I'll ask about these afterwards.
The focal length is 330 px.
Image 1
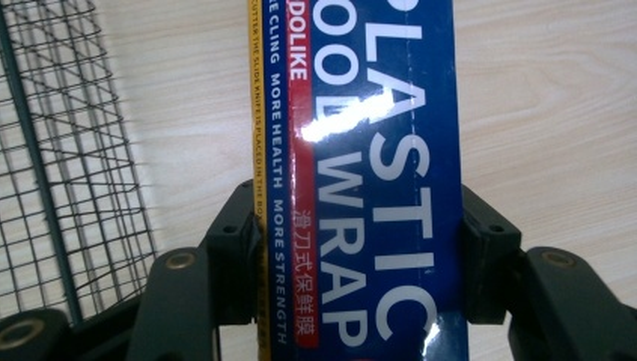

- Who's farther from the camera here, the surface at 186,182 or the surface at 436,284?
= surface at 186,182
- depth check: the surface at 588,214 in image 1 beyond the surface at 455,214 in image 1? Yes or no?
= yes
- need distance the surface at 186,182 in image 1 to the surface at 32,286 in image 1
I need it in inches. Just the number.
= 4.1
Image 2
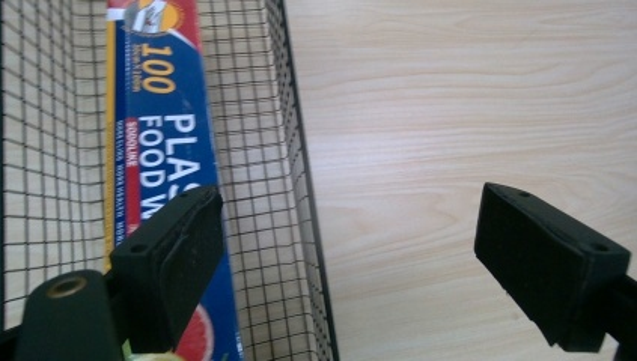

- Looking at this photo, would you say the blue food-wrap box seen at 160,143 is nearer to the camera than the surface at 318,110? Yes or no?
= yes
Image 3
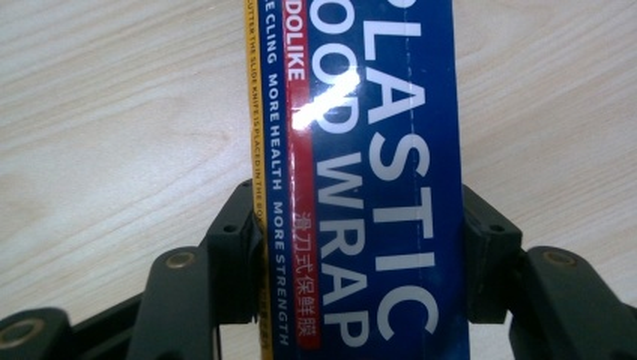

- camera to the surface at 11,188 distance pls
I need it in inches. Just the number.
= 5.1
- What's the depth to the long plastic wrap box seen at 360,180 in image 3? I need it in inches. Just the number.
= 2.9
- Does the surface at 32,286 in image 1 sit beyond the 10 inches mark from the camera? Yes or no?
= no
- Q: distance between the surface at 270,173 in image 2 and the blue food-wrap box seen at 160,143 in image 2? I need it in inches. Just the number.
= 4.3
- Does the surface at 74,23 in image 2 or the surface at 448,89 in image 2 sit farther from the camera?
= surface at 448,89 in image 2
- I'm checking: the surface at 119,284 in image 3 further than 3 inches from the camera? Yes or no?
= yes
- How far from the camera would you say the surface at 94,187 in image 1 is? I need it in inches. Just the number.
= 7.4
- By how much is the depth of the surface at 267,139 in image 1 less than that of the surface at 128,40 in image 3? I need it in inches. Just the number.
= 2.1
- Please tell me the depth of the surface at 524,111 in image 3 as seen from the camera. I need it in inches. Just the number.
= 5.4
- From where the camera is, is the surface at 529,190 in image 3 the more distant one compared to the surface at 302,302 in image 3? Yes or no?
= yes
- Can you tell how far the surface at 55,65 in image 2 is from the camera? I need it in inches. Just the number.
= 9.1
